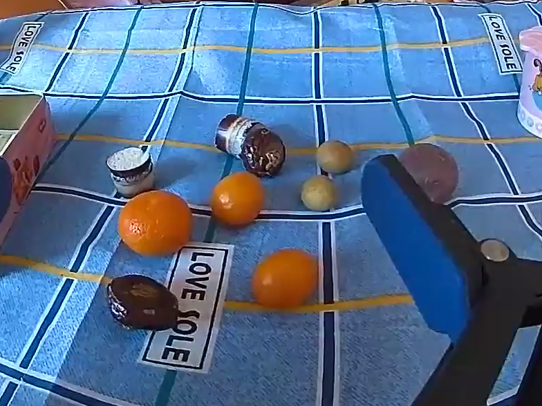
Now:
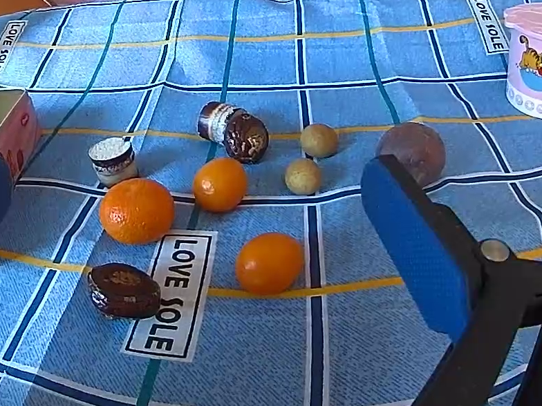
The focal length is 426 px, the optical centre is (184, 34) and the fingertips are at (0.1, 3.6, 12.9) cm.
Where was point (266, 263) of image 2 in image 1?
[281, 278]
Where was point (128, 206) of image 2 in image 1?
[148, 218]
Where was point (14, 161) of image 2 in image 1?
[30, 166]
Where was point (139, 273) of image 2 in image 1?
[157, 285]
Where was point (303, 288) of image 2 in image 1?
[317, 304]
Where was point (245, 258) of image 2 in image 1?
[261, 273]
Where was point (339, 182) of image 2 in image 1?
[353, 199]
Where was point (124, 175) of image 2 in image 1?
[142, 185]
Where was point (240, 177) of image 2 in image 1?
[257, 191]
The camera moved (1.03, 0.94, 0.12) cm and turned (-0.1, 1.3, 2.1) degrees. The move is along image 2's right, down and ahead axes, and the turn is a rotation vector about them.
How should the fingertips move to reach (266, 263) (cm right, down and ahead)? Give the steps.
Match in image 1: (281, 278)
Lens distortion: too large to triangulate
Estimated depth: about 19.2 cm
Right of the camera: about 4.2 cm
Down from the camera: about 11.7 cm
Offset = (right, down, depth) - fingertips = (4.2, 11.7, 19.2) - (0.1, 3.6, 12.9) = (4.1, 8.1, 6.3) cm
Would the fingertips close on that exact spot? no
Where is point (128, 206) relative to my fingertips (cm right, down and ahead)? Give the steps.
Match in image 1: (148, 218)
Lens distortion: too large to triangulate
Estimated depth: about 23.9 cm
Right of the camera: about -3.4 cm
Down from the camera: about 10.3 cm
Offset = (right, down, depth) - fingertips = (-3.4, 10.3, 23.9) - (0.1, 3.6, 12.9) = (-3.5, 6.7, 11.0) cm
Would the fingertips close on that exact spot? no
